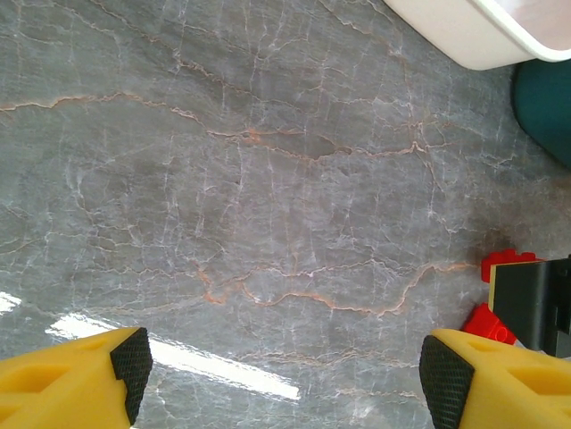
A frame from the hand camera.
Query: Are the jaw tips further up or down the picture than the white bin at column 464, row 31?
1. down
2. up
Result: 1. down
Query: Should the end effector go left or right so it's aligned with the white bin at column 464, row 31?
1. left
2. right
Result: 2. right
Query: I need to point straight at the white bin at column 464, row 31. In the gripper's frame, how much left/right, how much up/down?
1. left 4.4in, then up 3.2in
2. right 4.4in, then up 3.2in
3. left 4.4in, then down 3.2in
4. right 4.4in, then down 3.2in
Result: 2. right 4.4in, then up 3.2in
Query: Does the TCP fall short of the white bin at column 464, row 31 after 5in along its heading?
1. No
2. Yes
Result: 2. Yes
